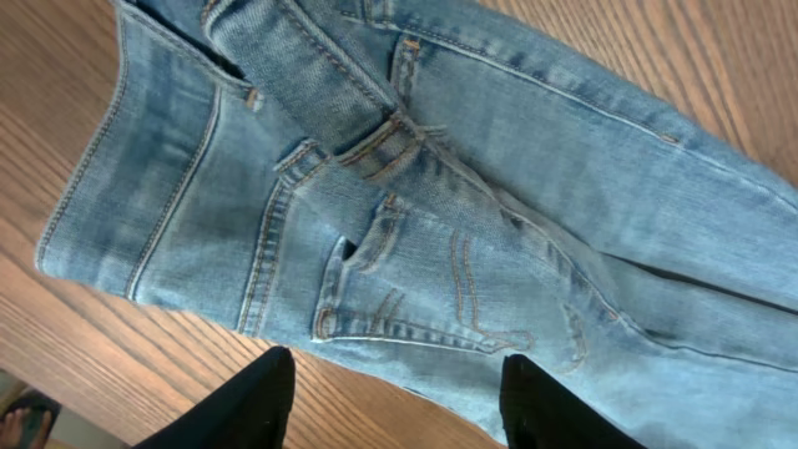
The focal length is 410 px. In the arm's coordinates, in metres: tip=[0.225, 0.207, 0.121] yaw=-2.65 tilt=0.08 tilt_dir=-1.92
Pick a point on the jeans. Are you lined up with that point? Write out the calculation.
Jeans: pixel (378, 182)
Going straight down, the gripper lands at: (385, 211)
Offset right in the image ≈ -0.003 m
Offset up in the image ≈ 0.013 m
Image right, in the arm's axes = (cos(yaw), sin(yaw)) = (cos(-2.65), sin(-2.65)) = (-0.882, -0.472)
Image up, in the arm's axes = (-sin(yaw), cos(yaw)) = (0.472, -0.882)
Move = offset right × image right + offset up × image up = -0.003 × (-0.882, -0.472) + 0.013 × (0.472, -0.882) = (0.009, -0.010) m
Goal = tip + move = (0.225, 0.207) + (0.009, -0.010) = (0.234, 0.197) m
Length of the move = √(0.009² + (-0.010)²) = 0.013 m
Lined up (within 0.02 m)? 0.013 < 0.02, so yes
